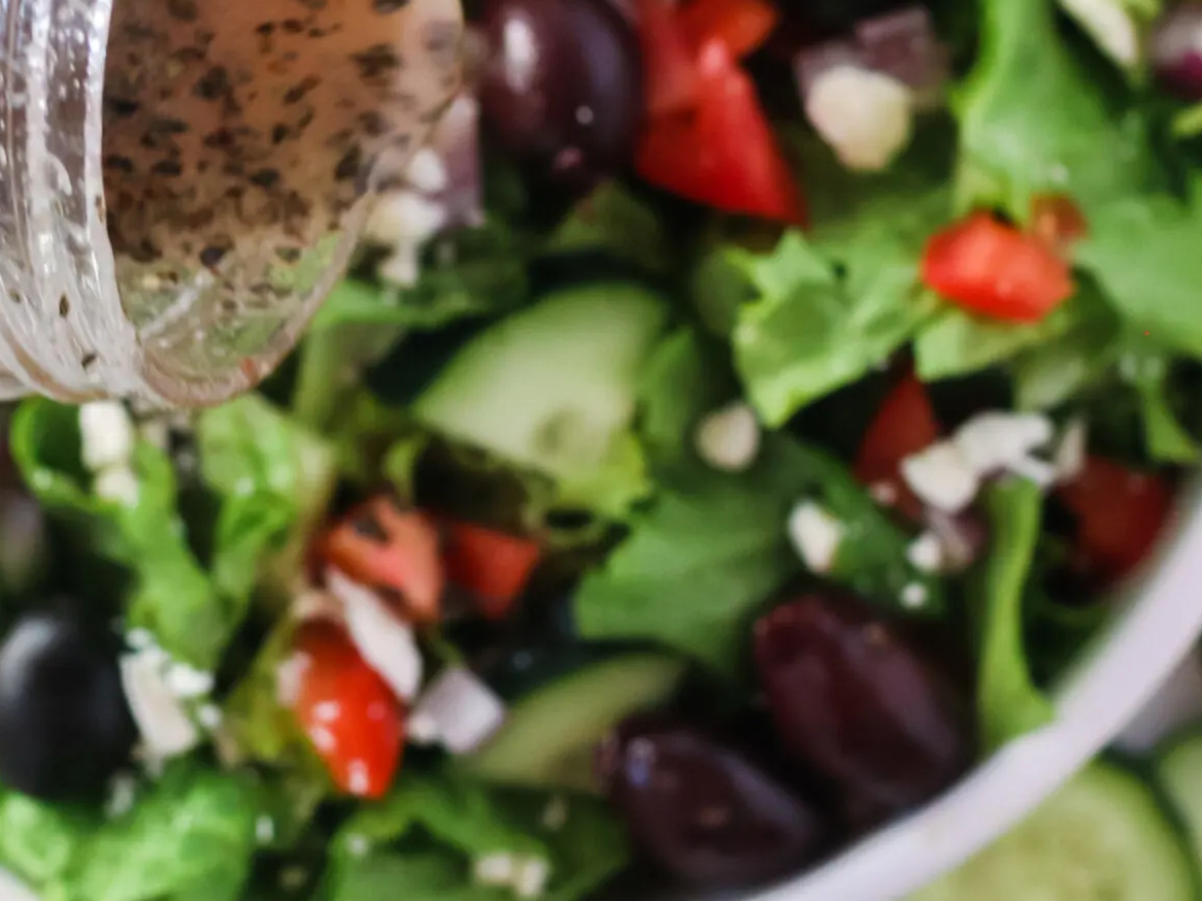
The kalamata olive near [861, 702] lies at roughly 385 millimetres from the camera.
The depth of the lettuce leaf near [93, 851] is 388 millimetres.
The spot at [126, 475] is farther from the camera than the spot at [249, 247] by 55 millimetres.
The Euclidean distance from the lettuce leaf near [93, 851] to the spot at [249, 247] measures 85 millimetres.
The distance between the lens and the spot at [848, 261] is 391 millimetres.
Relative to the camera, the spot at [125, 523] sits at a depth of 395 millimetres.
